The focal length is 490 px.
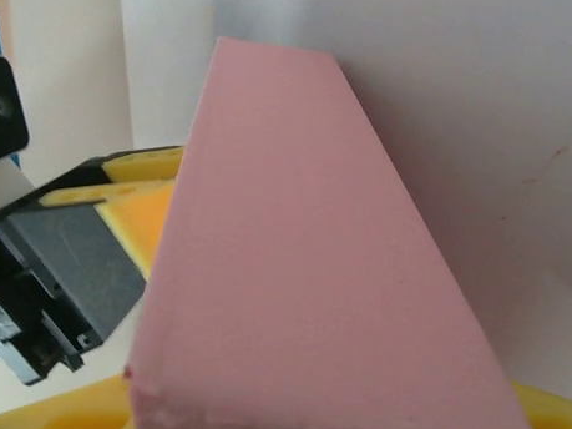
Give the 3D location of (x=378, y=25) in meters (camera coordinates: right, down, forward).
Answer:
(0.029, -0.059, 0.151)

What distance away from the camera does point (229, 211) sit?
0.269 feet

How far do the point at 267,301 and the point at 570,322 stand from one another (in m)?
0.077

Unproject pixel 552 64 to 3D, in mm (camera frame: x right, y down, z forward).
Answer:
(57, -32, 101)

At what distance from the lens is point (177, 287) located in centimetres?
6.5

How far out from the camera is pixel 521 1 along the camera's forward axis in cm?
10.5

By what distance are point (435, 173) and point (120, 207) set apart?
0.106m

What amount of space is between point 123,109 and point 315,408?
2.060ft

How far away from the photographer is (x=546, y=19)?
0.330 feet

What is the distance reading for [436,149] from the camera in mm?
136

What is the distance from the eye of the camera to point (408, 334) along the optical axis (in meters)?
0.065

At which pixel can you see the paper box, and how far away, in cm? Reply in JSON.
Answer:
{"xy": [303, 318], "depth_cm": 6.5}

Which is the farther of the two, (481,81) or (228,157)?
(481,81)

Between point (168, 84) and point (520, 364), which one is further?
point (168, 84)

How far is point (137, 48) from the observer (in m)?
0.504

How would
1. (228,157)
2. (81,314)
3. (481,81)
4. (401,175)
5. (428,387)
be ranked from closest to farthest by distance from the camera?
(428,387) < (228,157) < (481,81) < (401,175) < (81,314)

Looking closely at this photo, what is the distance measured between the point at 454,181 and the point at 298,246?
7.1 cm

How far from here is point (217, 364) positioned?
56 mm
